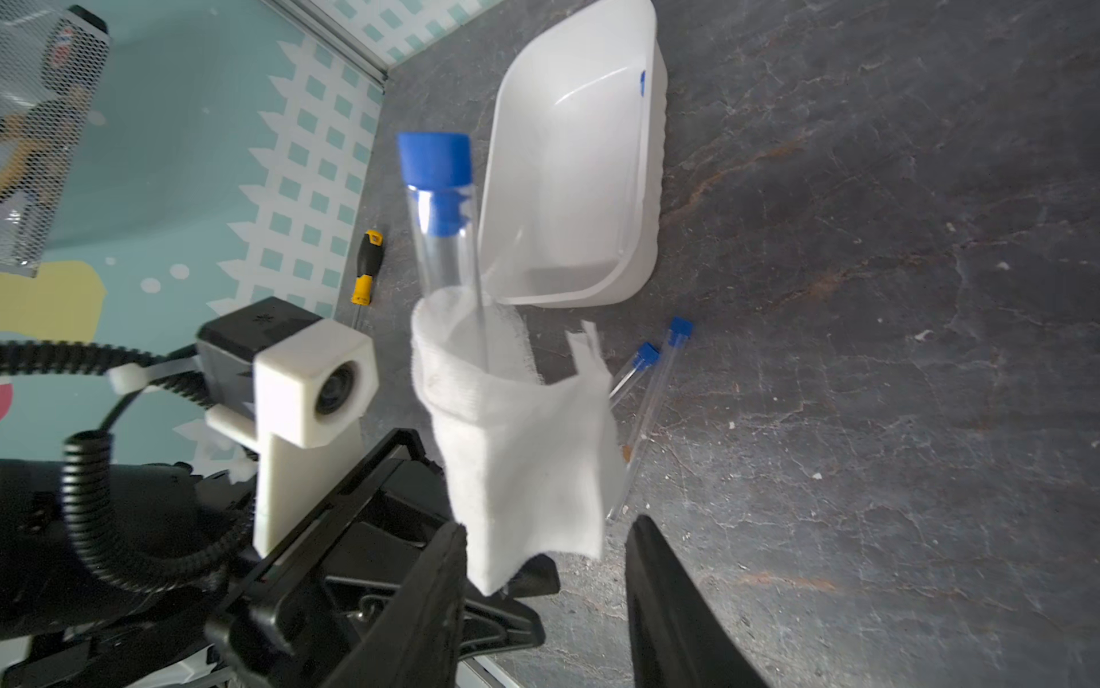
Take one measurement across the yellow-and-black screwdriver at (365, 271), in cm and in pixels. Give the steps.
Actual size ≈ 13.5 cm
Opposite edges: (352, 317), (377, 231)
Size in pixels = √((377 - 352)² + (317 - 231)²) = 90 px
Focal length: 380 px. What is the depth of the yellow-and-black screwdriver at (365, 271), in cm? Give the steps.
Distance = focal length · actual size / size in pixels = 380 · 13.5 / 90 = 57.0 cm
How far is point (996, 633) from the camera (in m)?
0.18
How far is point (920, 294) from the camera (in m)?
0.22
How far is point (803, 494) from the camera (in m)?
0.24
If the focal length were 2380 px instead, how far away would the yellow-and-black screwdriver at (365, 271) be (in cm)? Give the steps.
Distance = focal length · actual size / size in pixels = 2380 · 13.5 / 90 = 357.0 cm
